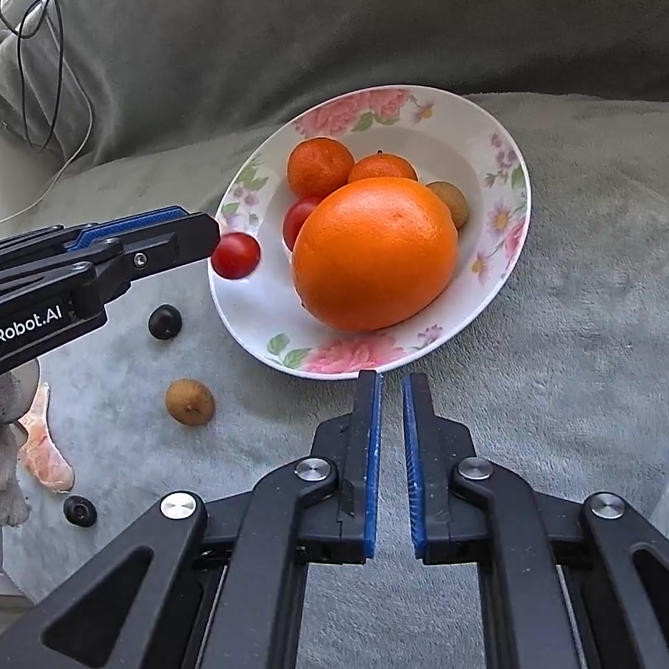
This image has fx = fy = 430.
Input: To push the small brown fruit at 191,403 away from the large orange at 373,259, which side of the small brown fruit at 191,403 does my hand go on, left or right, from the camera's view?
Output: right
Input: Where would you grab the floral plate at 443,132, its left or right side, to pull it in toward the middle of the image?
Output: left
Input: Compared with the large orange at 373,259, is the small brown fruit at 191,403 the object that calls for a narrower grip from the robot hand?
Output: yes
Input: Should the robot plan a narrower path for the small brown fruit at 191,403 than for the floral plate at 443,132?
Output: yes
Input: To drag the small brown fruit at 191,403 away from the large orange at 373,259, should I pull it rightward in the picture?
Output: no
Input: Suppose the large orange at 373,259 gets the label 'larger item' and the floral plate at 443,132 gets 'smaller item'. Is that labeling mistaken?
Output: yes
